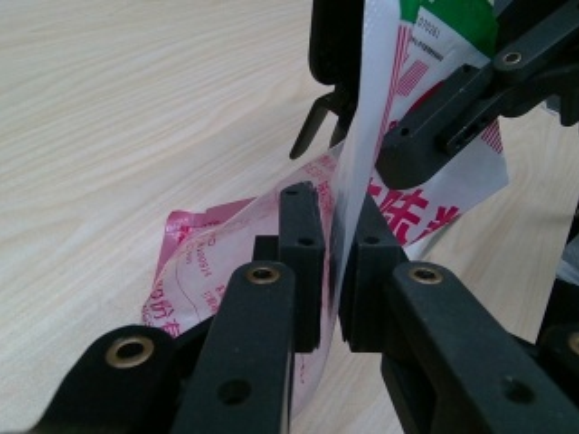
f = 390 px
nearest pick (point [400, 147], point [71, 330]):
Point [400, 147].
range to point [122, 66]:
31.8 cm.
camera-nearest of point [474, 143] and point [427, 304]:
Point [427, 304].
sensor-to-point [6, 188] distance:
21.9 cm.
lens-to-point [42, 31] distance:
32.4 cm.
